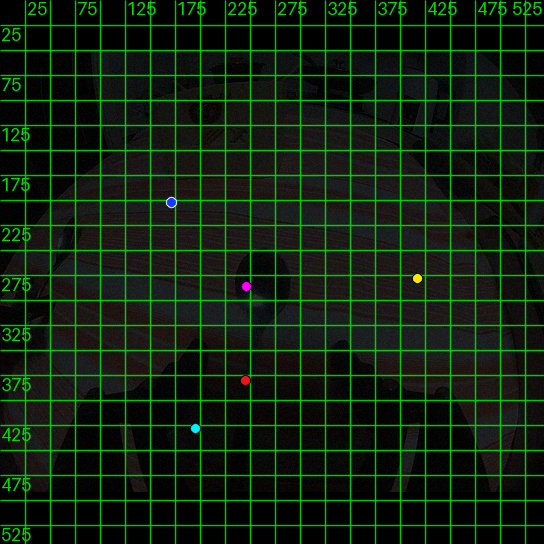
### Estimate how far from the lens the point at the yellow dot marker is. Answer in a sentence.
The estimated depth of the point at the yellow dot marker from the camera is 0.148 m.

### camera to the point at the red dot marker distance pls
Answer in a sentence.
Measured from the camera, the point at the red dot marker is 0.109 m away.

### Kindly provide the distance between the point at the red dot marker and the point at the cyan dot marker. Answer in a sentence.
The 3D distance between the point at the red dot marker and the point at the cyan dot marker comes to 0.042 m.

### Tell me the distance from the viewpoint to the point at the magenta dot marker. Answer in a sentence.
The range from the camera to the point at the magenta dot marker is 0.125 m.

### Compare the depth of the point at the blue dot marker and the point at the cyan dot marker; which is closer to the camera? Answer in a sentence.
Out of the point at the blue dot marker and the point at the cyan dot marker, closest to the camera is the point at the cyan dot marker.

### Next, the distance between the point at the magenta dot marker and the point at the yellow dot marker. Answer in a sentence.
The actual distance between the point at the magenta dot marker and the point at the yellow dot marker is close to 0.144 m.

